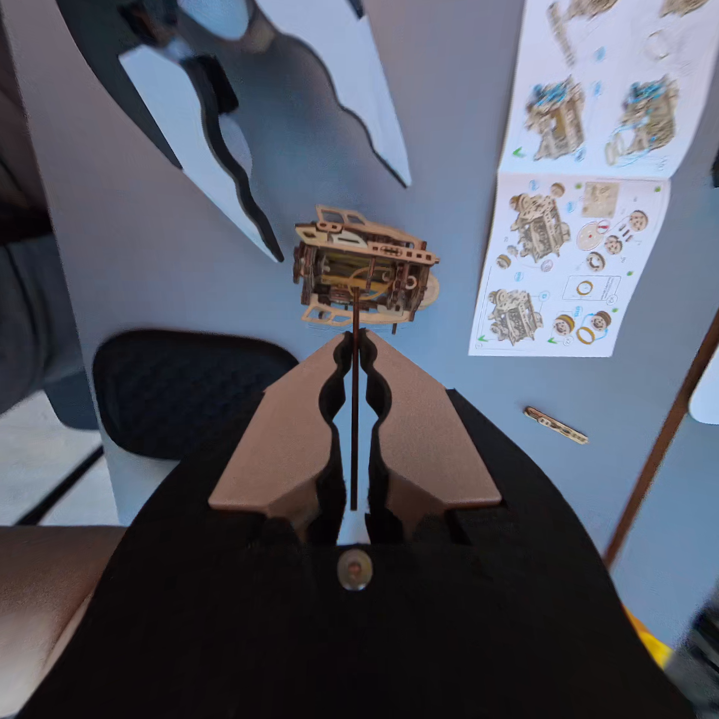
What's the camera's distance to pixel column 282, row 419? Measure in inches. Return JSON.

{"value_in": 3.4}

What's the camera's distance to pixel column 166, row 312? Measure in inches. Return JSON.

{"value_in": 10.3}

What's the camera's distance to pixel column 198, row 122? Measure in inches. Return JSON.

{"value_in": 5.4}

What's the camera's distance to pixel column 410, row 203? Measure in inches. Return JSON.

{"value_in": 9.5}

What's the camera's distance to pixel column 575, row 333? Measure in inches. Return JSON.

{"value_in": 11.2}

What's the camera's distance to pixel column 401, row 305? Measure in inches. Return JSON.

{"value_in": 8.3}

